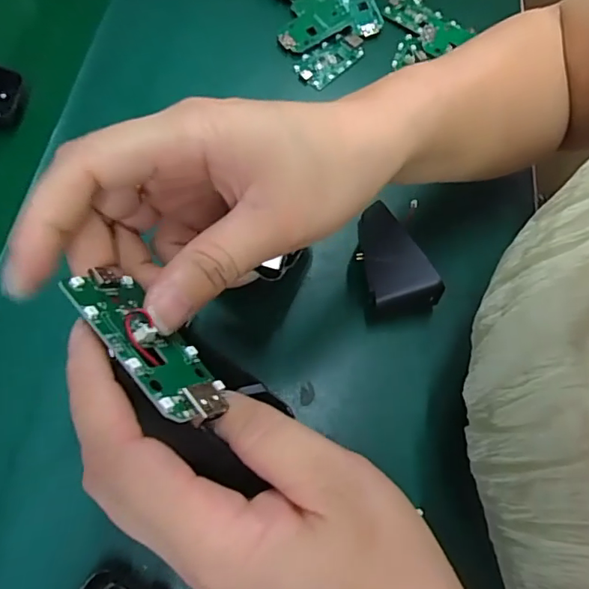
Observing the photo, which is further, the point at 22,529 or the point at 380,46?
the point at 380,46

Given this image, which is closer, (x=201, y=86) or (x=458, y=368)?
(x=458, y=368)

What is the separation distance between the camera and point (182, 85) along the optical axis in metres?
0.388

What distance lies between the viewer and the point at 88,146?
0.496 ft

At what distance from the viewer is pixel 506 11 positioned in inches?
19.77

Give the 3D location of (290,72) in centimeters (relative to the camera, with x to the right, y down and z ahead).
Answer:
(-0.3, -17.4, 39.8)

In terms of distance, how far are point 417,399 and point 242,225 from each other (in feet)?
0.638

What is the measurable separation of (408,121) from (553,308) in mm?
87

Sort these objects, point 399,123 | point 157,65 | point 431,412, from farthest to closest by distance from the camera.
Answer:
point 157,65 > point 431,412 > point 399,123

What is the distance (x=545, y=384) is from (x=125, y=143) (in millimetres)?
160

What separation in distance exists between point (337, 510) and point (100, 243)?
11.7cm

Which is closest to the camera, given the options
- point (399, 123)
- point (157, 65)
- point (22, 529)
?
point (399, 123)

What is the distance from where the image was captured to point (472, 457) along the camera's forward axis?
21.5 centimetres

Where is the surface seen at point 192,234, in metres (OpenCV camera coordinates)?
(-0.042, -0.024, 0.207)

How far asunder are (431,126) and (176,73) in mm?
256

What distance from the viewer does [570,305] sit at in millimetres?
173

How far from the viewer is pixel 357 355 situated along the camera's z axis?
32.3 centimetres

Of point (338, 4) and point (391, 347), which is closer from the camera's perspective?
point (391, 347)

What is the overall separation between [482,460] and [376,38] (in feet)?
1.136

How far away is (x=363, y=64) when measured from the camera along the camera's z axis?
405 millimetres

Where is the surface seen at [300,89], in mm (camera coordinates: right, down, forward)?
(4, -159, 392)

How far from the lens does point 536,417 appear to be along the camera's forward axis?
0.580ft

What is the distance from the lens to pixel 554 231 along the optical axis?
205 mm
